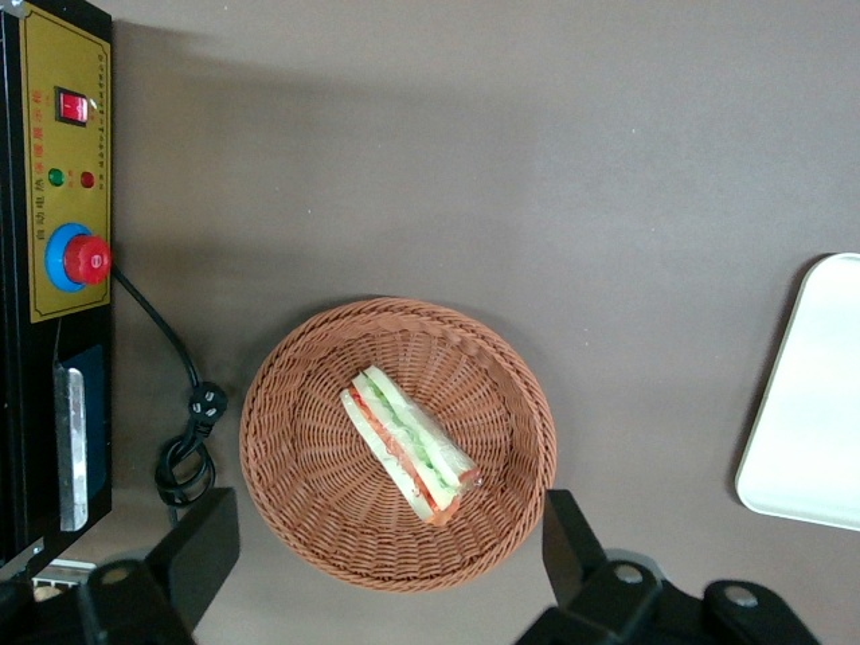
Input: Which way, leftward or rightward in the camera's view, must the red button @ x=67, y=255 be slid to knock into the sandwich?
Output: Rightward.
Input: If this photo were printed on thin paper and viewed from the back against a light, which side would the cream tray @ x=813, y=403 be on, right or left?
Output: Left.
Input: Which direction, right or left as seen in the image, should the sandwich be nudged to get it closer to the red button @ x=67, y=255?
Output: Left.
